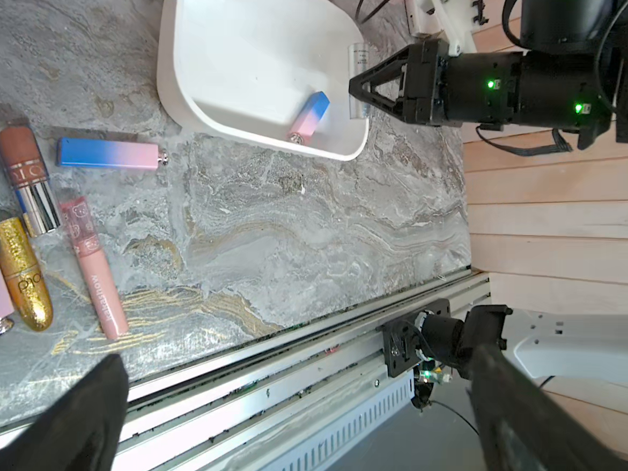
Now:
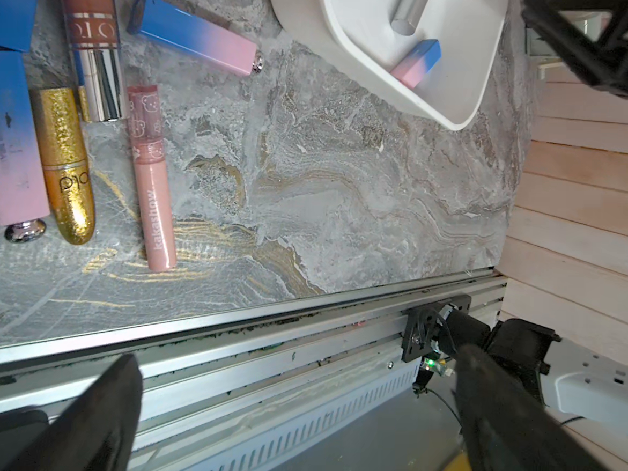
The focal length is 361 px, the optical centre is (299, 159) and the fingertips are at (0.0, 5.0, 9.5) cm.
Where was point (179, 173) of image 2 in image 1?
[118, 257]
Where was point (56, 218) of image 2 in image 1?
[20, 313]
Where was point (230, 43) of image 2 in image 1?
[136, 150]
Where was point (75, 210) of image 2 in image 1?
[34, 304]
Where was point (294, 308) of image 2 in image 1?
[261, 349]
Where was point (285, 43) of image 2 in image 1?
[187, 136]
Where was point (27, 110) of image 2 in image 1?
out of view
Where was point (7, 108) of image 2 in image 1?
out of view
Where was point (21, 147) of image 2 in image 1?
out of view
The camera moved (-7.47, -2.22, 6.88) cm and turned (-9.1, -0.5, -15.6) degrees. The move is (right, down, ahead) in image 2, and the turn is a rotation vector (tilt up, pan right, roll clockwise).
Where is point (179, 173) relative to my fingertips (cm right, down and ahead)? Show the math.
Match in image 1: (118, 257)
Lens distortion: small
Corrected for the turn = (118, 257) rotated by (9.1, 0.5, 15.6) degrees = (114, 148)
Shift in x = 114 - 179 = -65 px
Pixels from centre = 114 - 299 = -185 px
Depth = (focal length * move right - pixels from centre * move ahead) / shift = (361 * (-7.47) - (-185) * 6.88) / (-65) = (-2696.67 - (-1272.8)) / (-65) = -1423.87 / (-65) = 21.9 cm
Right of the camera = (x - centre x) * depth / focal length = (179 - 299) * 21.9 / 361 = -7.3 cm
Down from the camera = (y - centre y) * depth / focal length = (173 - 159) * 21.9 / 361 = 0.8 cm
From the fingertips = (right, down, depth) - fingertips = (-7.3, 0.8, 21.9) - (0.0, 5.0, 9.5) = (-7.3, -4.2, 12.4) cm
Would closing now pinch that exact spot? no
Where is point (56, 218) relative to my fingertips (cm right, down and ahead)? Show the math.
Match in image 1: (20, 313)
Lens distortion: small, but non-square pixels can throw off triangulation
Depth: about 17.4 cm
Right of the camera: about -11.7 cm
Down from the camera: about 2.6 cm
From the fingertips = (right, down, depth) - fingertips = (-11.7, 2.6, 17.4) - (0.0, 5.0, 9.5) = (-11.7, -2.4, 7.9) cm
Would closing now pinch that exact spot? no
